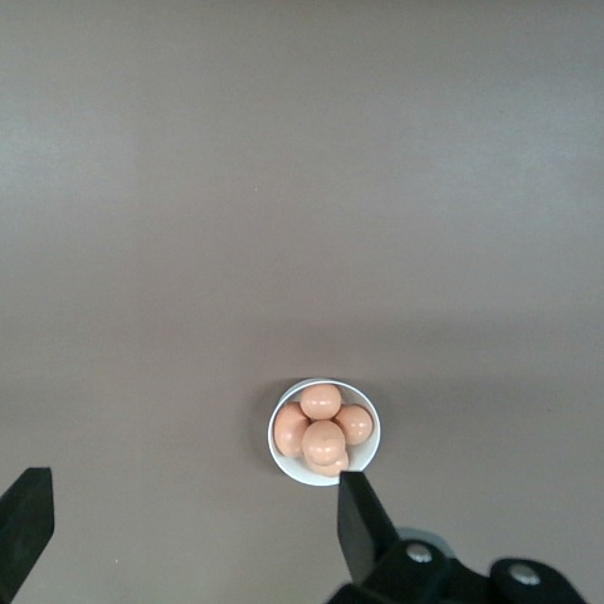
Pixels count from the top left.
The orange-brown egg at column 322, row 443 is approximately 0.041 metres in width.
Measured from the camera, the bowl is 0.516 metres away.
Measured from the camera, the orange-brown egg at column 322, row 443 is 0.484 metres away.
